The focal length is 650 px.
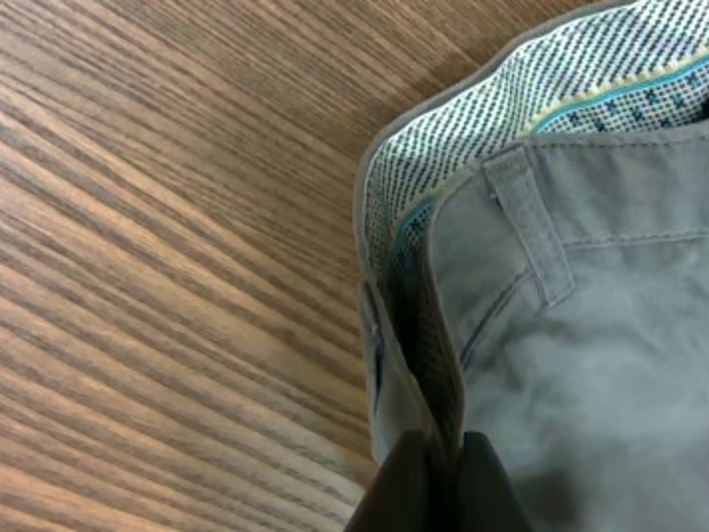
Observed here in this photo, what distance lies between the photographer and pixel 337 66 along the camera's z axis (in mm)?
142

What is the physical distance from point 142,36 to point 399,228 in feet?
0.221

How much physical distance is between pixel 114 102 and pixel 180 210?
0.026m

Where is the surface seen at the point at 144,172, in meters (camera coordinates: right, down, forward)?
(-0.044, -0.020, 0.144)

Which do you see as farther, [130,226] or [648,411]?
[648,411]

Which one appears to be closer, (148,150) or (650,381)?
(148,150)

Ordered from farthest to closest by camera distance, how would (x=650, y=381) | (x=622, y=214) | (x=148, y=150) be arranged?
(x=650, y=381), (x=622, y=214), (x=148, y=150)

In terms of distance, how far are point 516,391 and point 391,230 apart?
0.063 metres

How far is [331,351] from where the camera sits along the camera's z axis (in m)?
0.176

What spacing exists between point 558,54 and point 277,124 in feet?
0.216

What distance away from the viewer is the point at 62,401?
166 mm

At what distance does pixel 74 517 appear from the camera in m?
0.183

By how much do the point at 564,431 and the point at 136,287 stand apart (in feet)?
0.410

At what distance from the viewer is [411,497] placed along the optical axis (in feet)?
0.241

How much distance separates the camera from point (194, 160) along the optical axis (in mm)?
145

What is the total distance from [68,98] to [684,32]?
134mm

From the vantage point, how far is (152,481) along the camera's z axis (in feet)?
0.602

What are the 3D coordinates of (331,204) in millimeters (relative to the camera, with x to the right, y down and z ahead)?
(-5, -15, 156)

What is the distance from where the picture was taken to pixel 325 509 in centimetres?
20.3

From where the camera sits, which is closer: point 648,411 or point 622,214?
point 622,214

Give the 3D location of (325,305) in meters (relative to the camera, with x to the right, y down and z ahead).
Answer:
(-0.007, 0.010, 0.169)

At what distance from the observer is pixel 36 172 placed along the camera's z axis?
140mm

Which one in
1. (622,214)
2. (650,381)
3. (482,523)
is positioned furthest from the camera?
(650,381)
